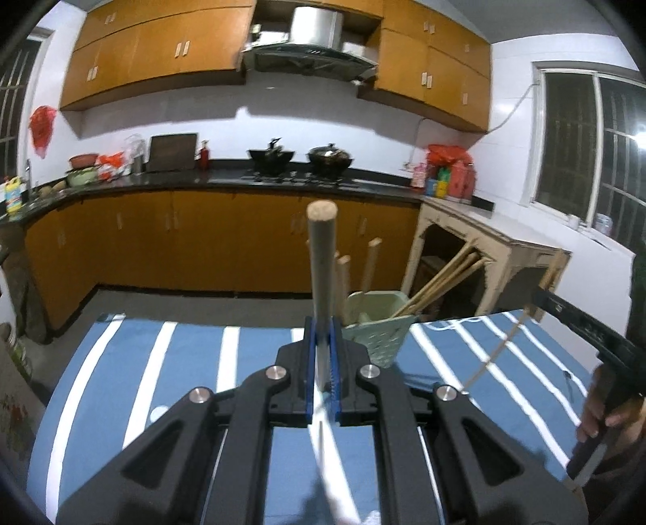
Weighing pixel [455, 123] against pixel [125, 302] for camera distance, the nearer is pixel [125, 302].
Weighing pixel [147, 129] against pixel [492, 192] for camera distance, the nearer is pixel [147, 129].
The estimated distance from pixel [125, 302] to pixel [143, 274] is 25 centimeters.
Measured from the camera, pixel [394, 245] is 165 centimeters away.
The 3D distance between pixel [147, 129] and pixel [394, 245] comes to 215 centimeters.
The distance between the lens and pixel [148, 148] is 148 centimeters.
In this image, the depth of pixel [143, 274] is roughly 138 centimeters.
